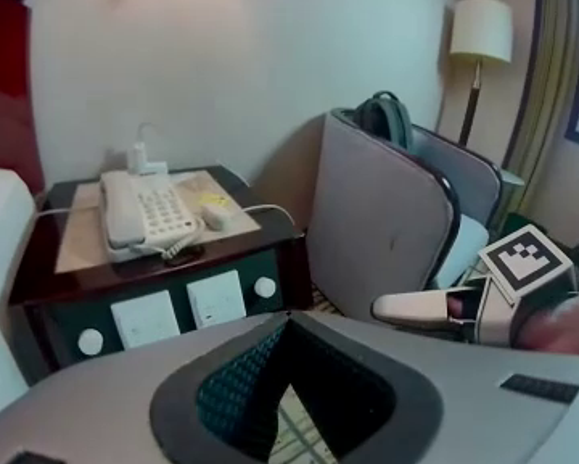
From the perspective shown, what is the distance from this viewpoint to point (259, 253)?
443mm

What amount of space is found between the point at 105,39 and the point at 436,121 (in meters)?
2.134

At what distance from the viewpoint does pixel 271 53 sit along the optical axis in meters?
0.664

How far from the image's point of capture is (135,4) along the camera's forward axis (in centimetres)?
37.9

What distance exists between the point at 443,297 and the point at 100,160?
0.786 m

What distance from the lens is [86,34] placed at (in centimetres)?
35.6

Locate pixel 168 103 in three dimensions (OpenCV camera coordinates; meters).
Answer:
(-0.345, -0.350, 0.578)

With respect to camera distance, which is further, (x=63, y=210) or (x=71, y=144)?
(x=71, y=144)

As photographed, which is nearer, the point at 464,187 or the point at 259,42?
the point at 259,42

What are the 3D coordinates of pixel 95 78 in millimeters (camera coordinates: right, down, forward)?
(-491, -362, 430)

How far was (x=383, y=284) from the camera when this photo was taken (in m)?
0.743

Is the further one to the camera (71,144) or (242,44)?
(242,44)

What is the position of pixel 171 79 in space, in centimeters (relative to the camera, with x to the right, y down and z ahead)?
(-33.1, -40.9, 54.6)

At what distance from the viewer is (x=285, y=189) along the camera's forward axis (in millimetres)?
1020

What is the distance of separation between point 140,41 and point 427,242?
909 millimetres

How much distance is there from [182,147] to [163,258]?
453 mm

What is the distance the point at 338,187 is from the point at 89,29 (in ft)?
2.865

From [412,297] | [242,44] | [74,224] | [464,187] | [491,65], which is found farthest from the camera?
[491,65]

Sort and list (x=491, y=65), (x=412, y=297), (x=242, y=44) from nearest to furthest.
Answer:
1. (x=412, y=297)
2. (x=242, y=44)
3. (x=491, y=65)

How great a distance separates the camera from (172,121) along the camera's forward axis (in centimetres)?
61.4

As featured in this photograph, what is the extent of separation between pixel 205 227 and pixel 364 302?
62.4cm

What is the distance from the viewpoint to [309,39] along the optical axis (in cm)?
70.9

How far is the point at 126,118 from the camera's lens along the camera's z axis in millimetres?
532
